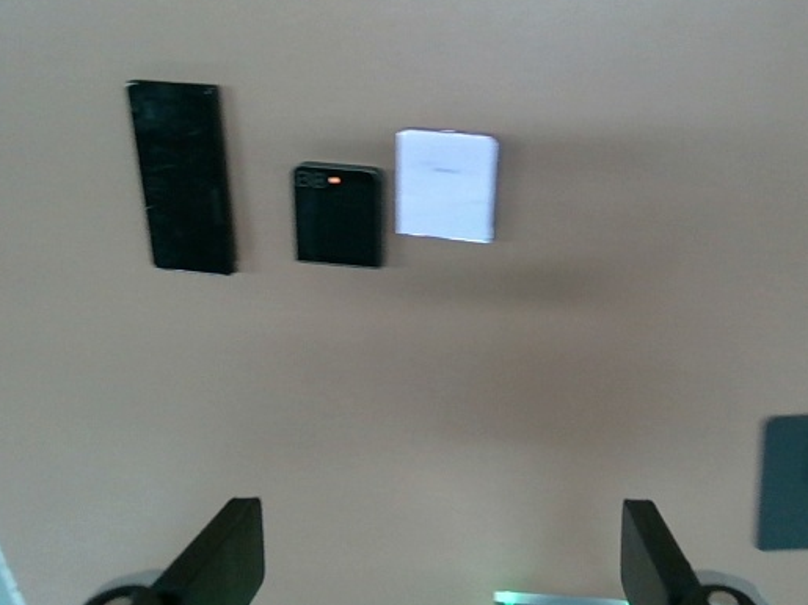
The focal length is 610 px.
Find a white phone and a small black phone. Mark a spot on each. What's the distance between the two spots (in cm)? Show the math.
White phone: pixel (447, 184), depth ≈ 47.4 cm
Small black phone: pixel (338, 212), depth ≈ 49.0 cm
Difference in the image plane ≈ 9.2 cm
Depth difference = 49.0 - 47.4 = 1.6 cm
Straight-line distance = sqrt(difference in the image plane^2 + depth difference^2) = sqrt(9.2^2 + 1.6^2) = 9.3 cm
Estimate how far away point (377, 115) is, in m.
0.468
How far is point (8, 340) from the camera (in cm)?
58.2
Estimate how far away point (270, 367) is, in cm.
56.9
